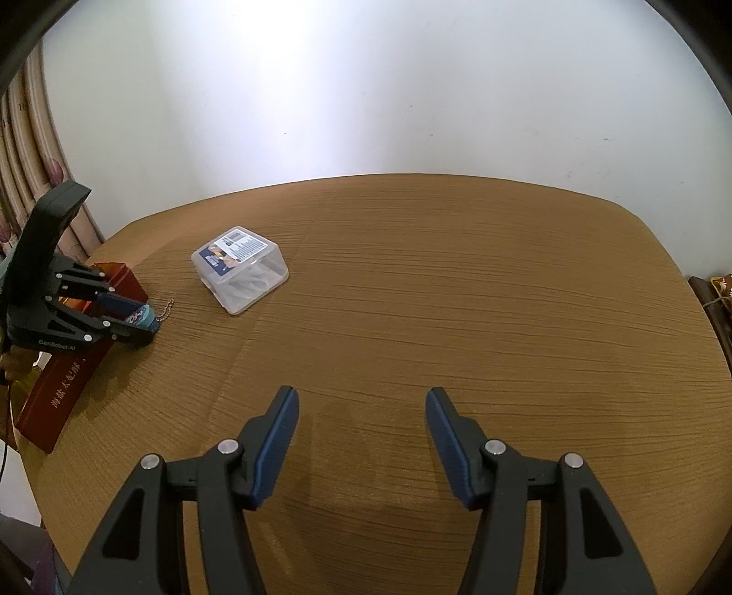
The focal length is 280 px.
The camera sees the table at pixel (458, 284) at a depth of nine inches.
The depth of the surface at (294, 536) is four inches.
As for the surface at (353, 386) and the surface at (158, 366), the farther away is the surface at (158, 366).
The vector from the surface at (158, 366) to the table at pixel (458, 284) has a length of eleven inches.
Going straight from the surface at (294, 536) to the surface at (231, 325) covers seven inches.
